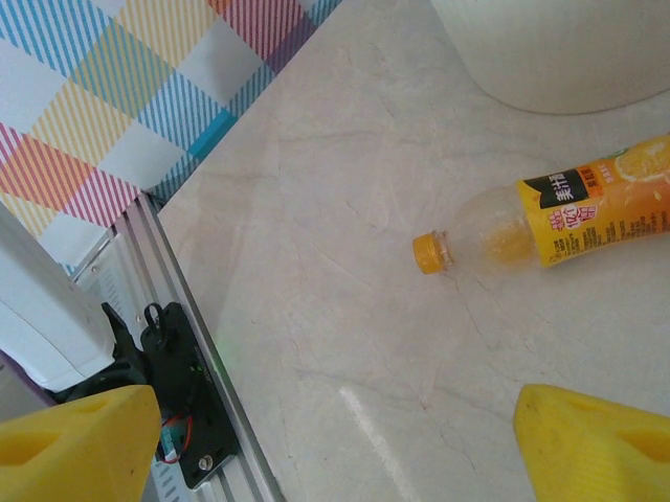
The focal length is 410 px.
(1) How much distance separates the camera from point x=494, y=366? Give it in millimeters. A rough figure will do. Tell me briefly.
Solution: Point x=494, y=366 has a depth from the camera of 298 mm.
(2) How much distance separates the camera from point x=283, y=428? Give it in millimeters. A rough figure will do. Tell me briefly.
Solution: Point x=283, y=428 has a depth from the camera of 374 mm.
(3) How much distance separates the camera from point x=505, y=172? Give it in millimeters. A rough figure will do. Tell me briefly.
Solution: Point x=505, y=172 has a depth from the camera of 338 mm.
(4) How much distance separates the camera from point x=361, y=469? Give it in millimeters. A rough figure will do. Tell me briefly.
Solution: Point x=361, y=469 has a depth from the camera of 326 mm.
(5) How much distance separates the camera from point x=188, y=72? Give it in millimeters. A rough figure will do. Tell me briefly.
Solution: Point x=188, y=72 has a depth from the camera of 538 mm.
(6) How much distance separates the camera from point x=17, y=187? Give it in millimeters. A rough figure will do. Tell me briefly.
Solution: Point x=17, y=187 has a depth from the camera of 522 mm.
